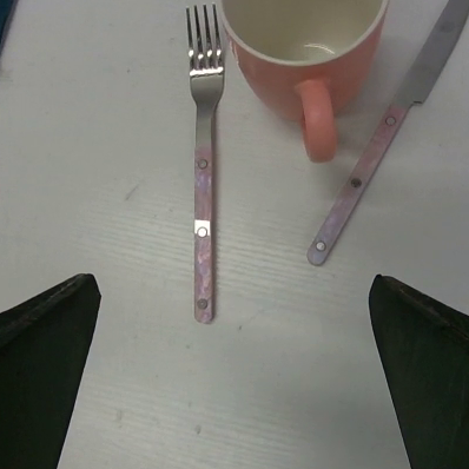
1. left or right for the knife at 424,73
Going by the photo, right.
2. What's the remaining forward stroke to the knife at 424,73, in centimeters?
About 18.6 centimetres along the axis.
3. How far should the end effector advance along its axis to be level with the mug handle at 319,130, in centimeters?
Estimated 9.3 centimetres.
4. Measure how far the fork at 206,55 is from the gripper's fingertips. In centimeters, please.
It's 22.7 centimetres.
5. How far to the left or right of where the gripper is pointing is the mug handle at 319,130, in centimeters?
4.1 centimetres right to line up with the mug handle at 319,130.
